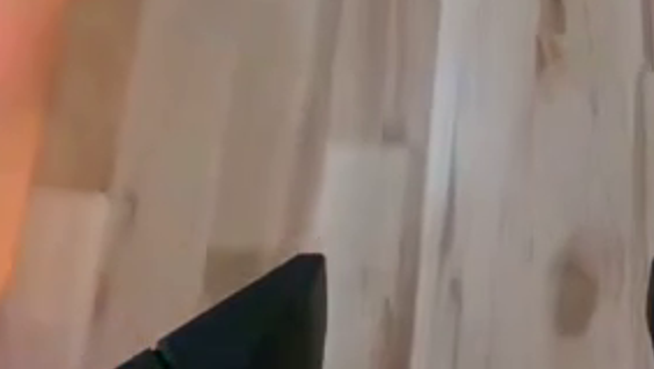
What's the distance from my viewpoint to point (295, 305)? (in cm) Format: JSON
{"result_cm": 8.9}
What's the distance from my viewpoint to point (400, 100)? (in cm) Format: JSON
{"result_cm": 32.3}
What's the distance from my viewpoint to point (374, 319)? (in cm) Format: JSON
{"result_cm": 30.6}
